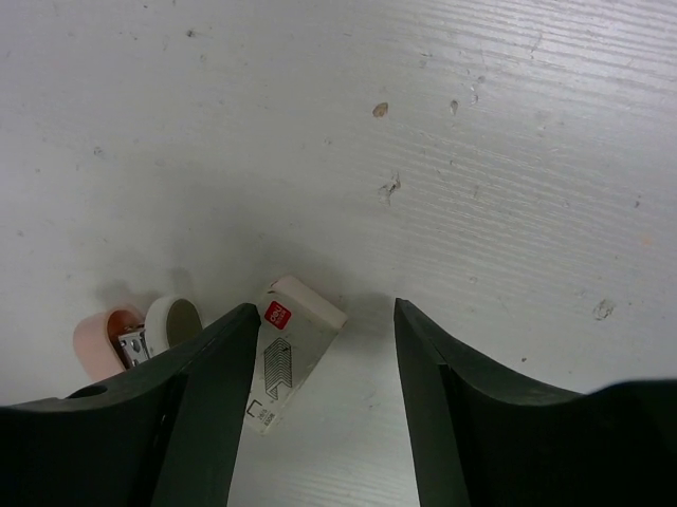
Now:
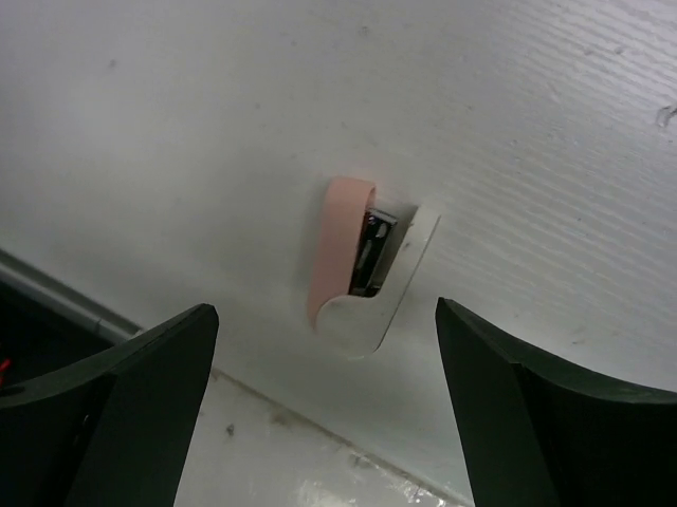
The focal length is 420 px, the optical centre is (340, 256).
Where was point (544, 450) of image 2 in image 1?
on the gripper
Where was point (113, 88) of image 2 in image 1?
out of view
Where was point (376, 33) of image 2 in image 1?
[106, 151]
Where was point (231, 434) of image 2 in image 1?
out of view
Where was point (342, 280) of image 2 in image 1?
hidden
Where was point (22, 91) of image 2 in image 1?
out of view
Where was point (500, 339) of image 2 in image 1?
on the gripper
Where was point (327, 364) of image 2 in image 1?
hidden
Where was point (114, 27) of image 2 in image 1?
out of view
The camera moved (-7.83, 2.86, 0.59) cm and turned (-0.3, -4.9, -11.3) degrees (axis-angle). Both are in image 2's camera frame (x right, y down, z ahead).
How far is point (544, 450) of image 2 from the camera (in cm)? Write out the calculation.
Match in image 1: it moves with the camera, so can't triangulate
Estimated depth ≈ 7.1 cm
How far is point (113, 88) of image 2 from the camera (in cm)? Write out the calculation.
Match in image 1: out of view, so can't triangulate
Estimated depth ≈ 18.8 cm
